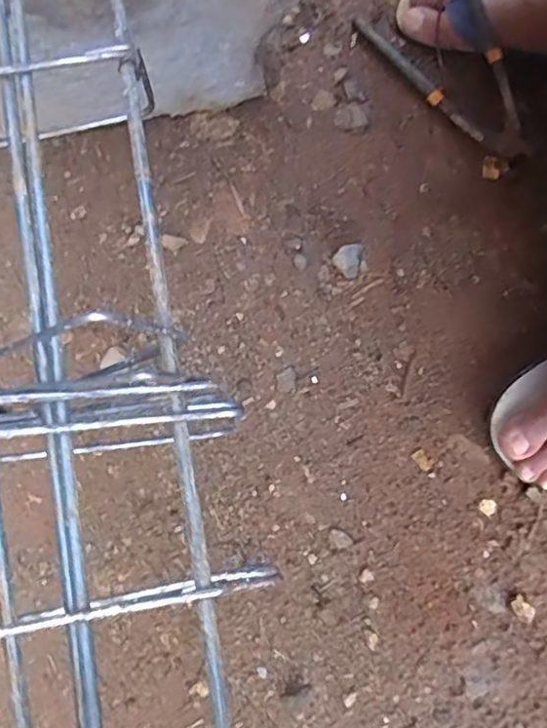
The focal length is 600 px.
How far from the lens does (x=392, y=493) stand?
0.50 meters

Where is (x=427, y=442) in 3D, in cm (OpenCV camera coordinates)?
(13.0, 6.6, 50.9)

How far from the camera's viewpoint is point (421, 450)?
50.8 cm

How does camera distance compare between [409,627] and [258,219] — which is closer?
[409,627]

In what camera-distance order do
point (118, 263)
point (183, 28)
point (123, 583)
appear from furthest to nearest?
point (118, 263) → point (123, 583) → point (183, 28)

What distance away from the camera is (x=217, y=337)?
1.757 feet

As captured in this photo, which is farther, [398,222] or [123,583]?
[398,222]

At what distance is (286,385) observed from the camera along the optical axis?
0.53m

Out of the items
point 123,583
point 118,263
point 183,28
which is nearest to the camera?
point 183,28

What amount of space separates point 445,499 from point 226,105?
40.0cm

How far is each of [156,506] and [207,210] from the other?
269 mm

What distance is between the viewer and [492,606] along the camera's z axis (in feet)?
1.57

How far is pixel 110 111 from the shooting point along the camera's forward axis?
54.8cm

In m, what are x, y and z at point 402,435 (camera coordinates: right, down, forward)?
(0.109, 0.060, 0.512)

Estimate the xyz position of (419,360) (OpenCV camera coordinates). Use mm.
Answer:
(128, -4, 526)

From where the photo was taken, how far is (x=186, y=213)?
559 mm

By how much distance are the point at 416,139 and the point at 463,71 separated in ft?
0.27

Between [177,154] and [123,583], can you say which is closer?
[123,583]

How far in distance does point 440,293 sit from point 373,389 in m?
0.11

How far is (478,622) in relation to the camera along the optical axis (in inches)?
18.71

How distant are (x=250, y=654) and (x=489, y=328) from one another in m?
0.34

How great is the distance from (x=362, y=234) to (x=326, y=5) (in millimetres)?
245

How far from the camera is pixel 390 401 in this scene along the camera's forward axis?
1.703 feet
